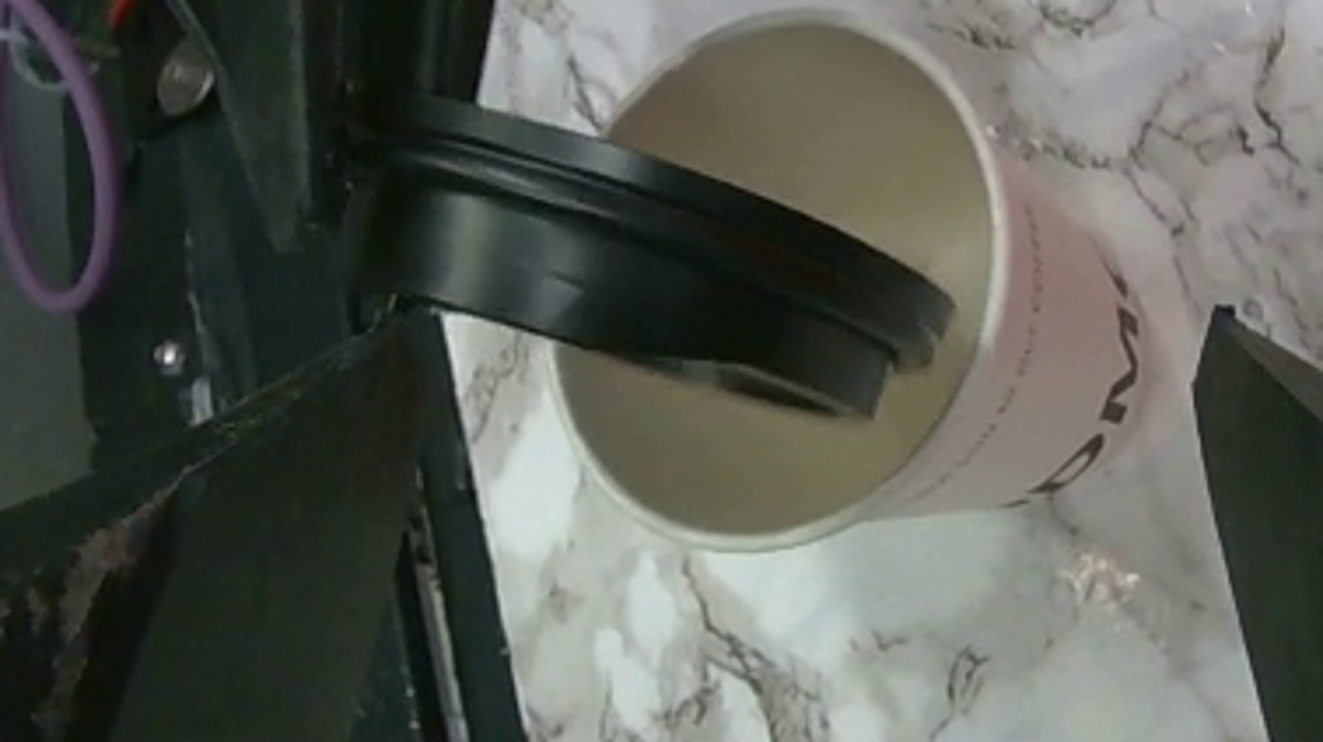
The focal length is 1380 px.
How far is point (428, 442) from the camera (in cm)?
40.3
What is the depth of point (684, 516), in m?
0.217
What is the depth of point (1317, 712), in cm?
11.3
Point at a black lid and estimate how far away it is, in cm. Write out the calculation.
Location: (589, 243)
Edges: (358, 180), (935, 340)
Apparent size = √((935 - 358)² + (340 - 180)²) = 599 px
Physical size ≈ 7.0 cm
Depth = focal length × physical size / apparent size = 1380 × 7.0 / 599 = 16.1 cm
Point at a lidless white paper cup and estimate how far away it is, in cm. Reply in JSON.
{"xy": [824, 113], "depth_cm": 23.6}
